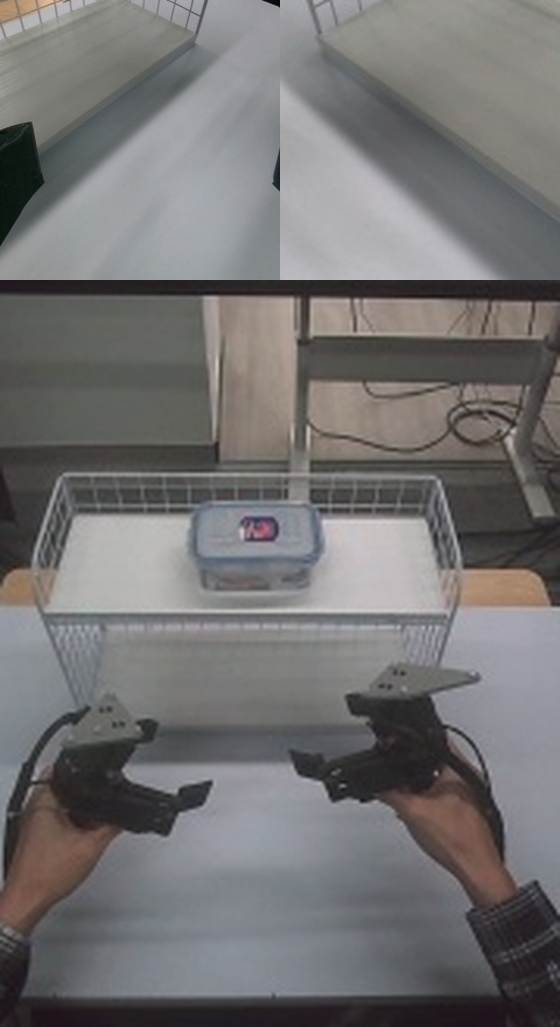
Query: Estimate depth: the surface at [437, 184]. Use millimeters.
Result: about 276mm
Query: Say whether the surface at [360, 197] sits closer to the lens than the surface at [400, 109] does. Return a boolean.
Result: true
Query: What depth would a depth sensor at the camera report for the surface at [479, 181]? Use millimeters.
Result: about 274mm
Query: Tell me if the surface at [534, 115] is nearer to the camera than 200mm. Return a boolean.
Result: false
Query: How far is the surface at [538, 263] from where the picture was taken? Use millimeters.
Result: about 235mm
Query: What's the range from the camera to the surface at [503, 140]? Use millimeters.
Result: about 273mm
